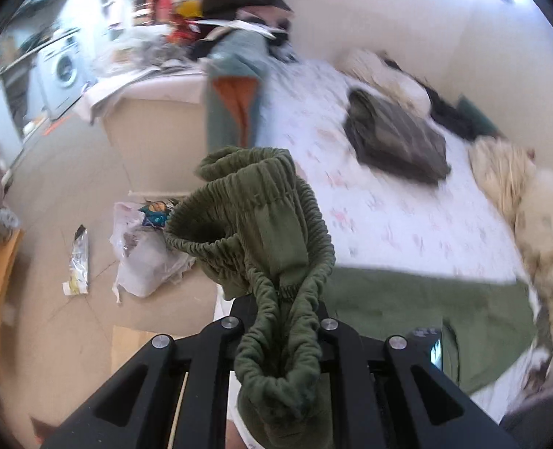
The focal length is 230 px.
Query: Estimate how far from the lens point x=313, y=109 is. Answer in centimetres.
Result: 59.9
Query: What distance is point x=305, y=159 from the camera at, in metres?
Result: 0.425
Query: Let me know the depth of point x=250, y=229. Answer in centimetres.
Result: 10.5
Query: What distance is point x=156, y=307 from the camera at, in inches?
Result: 24.5
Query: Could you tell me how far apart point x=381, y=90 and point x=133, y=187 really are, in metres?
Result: 1.234
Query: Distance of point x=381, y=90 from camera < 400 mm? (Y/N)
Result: N
